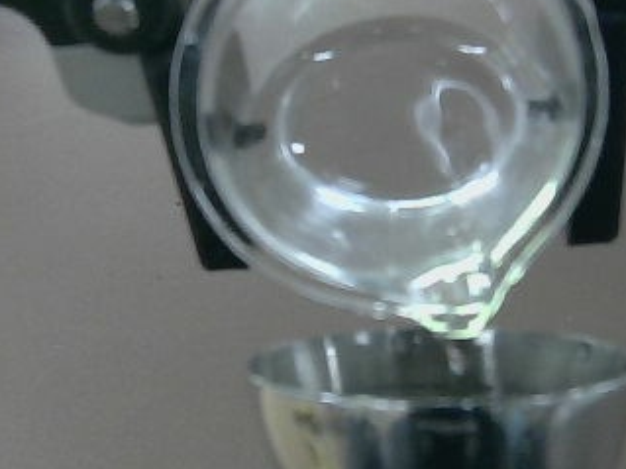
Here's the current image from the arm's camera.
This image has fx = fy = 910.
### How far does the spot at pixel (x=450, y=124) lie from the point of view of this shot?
114 mm

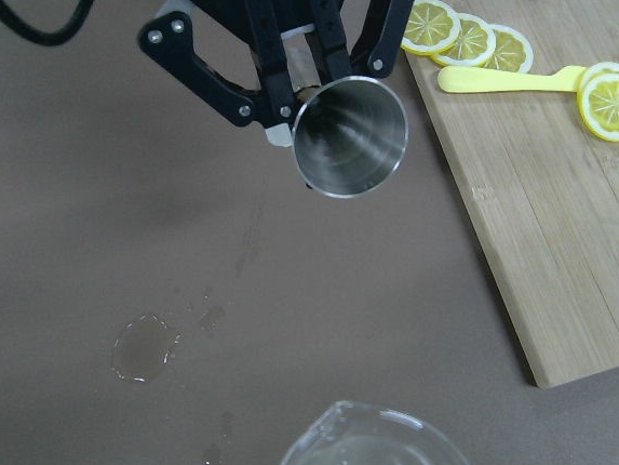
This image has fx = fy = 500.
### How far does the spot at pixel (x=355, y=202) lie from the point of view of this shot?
389 mm

